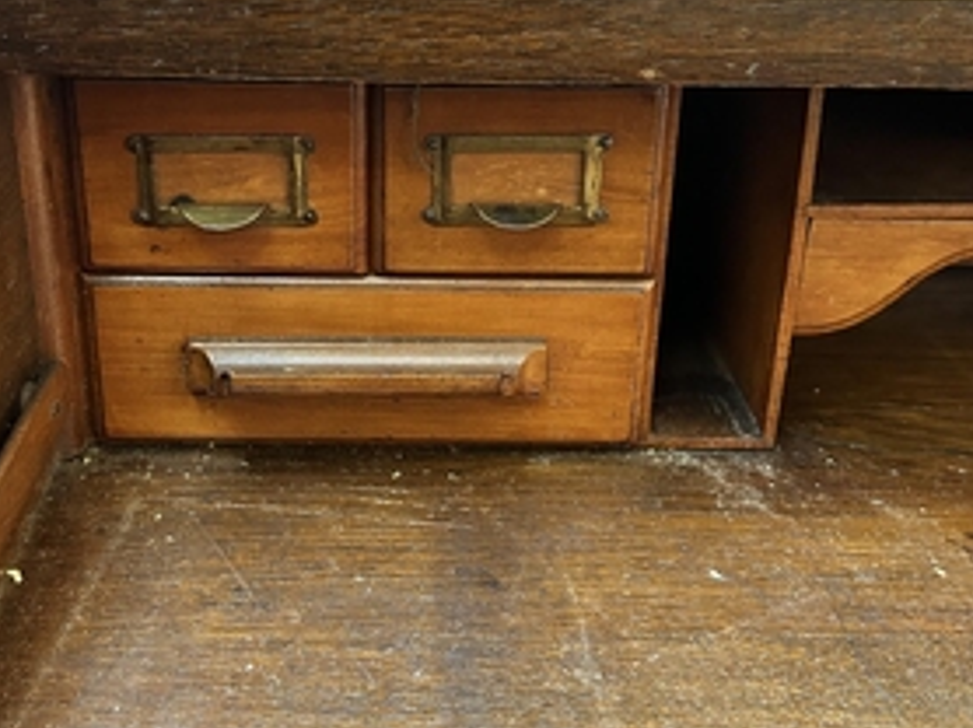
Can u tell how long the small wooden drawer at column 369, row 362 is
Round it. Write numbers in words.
twenty-three centimetres
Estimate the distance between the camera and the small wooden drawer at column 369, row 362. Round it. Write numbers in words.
eighty centimetres
